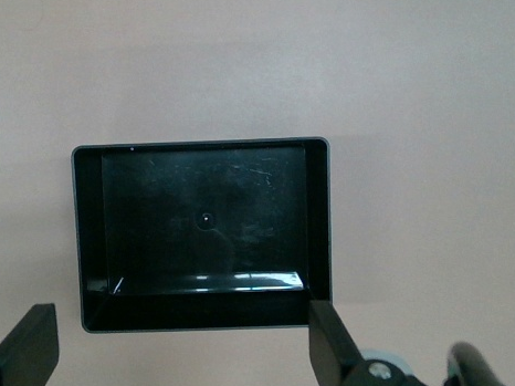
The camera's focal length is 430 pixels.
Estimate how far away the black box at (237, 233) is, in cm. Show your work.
Real size: about 33.2 cm
Edges: (77, 239), (330, 231)
Apparent size = sqrt((330 - 77)^2 + (239 - 231)^2) = 253 px
Depth = focal length * real size / apparent size = 430 * 33.2 / 253 = 56.4 cm
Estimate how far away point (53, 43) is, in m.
0.63
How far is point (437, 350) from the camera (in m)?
0.64
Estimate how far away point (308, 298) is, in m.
0.60
